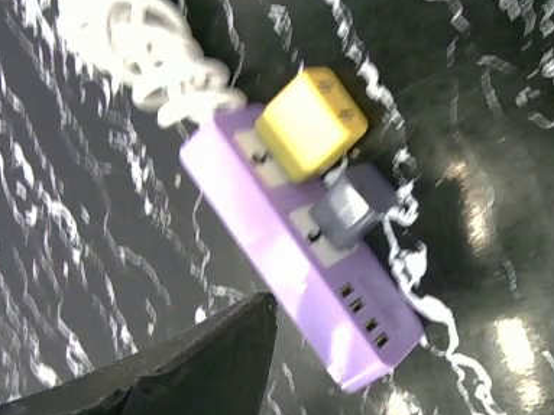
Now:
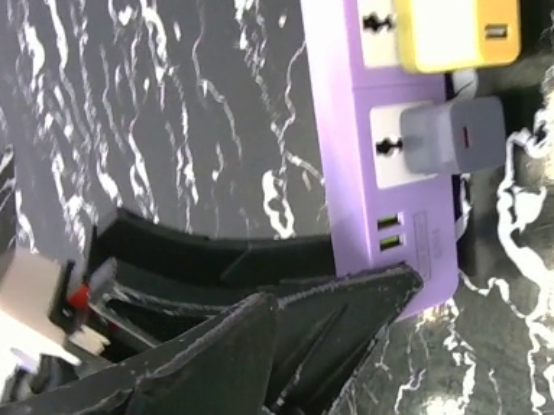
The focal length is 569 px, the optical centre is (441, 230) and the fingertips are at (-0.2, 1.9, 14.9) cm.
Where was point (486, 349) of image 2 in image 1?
[425, 392]
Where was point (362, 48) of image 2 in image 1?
[261, 175]
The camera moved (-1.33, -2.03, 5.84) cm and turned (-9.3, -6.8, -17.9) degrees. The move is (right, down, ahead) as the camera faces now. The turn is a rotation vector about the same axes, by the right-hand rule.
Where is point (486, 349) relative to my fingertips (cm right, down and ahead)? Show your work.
Match in image 1: (425, 392)
Lens distortion: small
With the camera's turn undone = (425, 392) rotated by (9.3, 6.8, 17.9) degrees = (458, 295)
Disparity in y = 295 - 349 = -54 px
Pixels from centre = 295 - 230 = 65 px
Depth = (focal length * move down - pixels from centre * move ahead) / disparity = (569 * (-2.03) - 65 * 5.84) / (-54) = (-1155.07 - 379.6) / (-54) = -1534.67 / (-54) = 28.4 cm
Right of the camera = (x - centre x) * depth / focal length = (486 - 441) * 28.4 / 569 = 2.2 cm
Down from the camera = (y - centre y) * depth / focal length = (349 - 230) * 28.4 / 569 = 5.9 cm
From the fingertips = (right, down, depth) - fingertips = (2.2, 5.9, 28.4) - (-0.2, 1.9, 14.9) = (2.4, 4.0, 13.5) cm
Between the fingers? no
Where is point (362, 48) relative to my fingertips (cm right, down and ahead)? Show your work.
Match in image 1: (261, 175)
Lens distortion: too large to triangulate
Depth ~ 21.8 cm
Right of the camera = (x - centre x) * depth / focal length = (362 - 441) * 21.8 / 569 = -3.0 cm
Down from the camera = (y - centre y) * depth / focal length = (48 - 230) * 21.8 / 569 = -7.0 cm
From the fingertips = (right, down, depth) - fingertips = (-3.0, -7.0, 21.8) - (-0.2, 1.9, 14.9) = (-2.8, -8.9, 6.9) cm
Between the fingers? no
